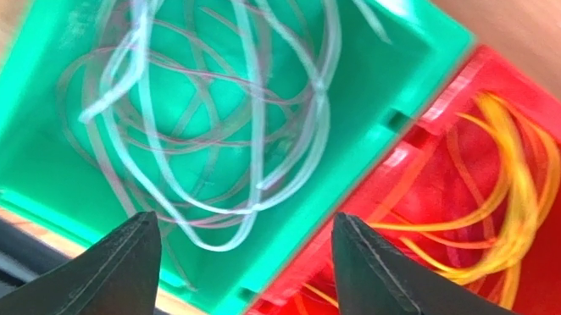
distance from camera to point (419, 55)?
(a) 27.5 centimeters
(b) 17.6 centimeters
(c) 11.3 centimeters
b
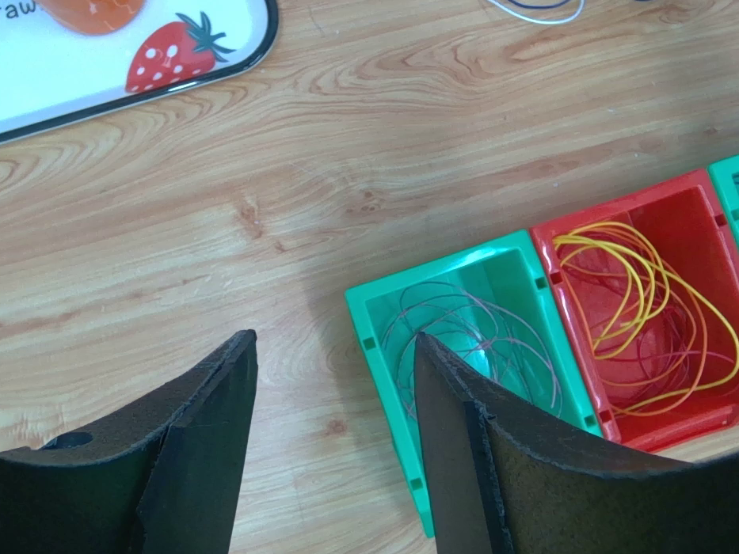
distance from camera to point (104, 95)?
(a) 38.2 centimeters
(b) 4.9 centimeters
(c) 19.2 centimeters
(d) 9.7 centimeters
a
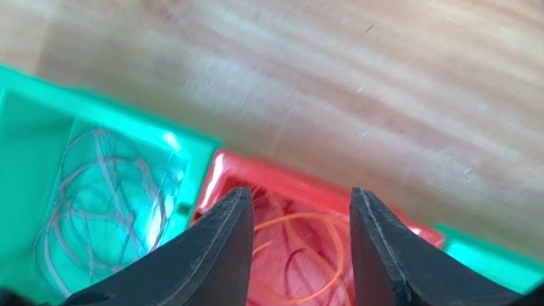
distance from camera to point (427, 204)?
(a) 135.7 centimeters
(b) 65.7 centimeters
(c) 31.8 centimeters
c
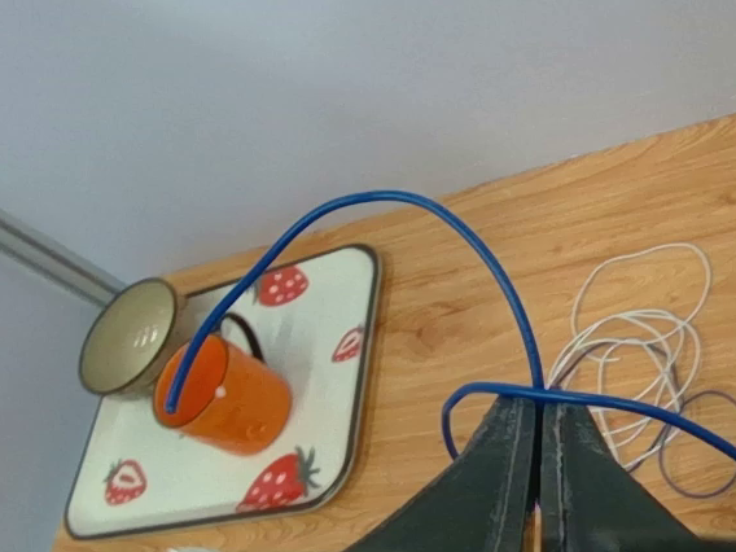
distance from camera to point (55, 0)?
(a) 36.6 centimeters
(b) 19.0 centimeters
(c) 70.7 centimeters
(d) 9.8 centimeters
c
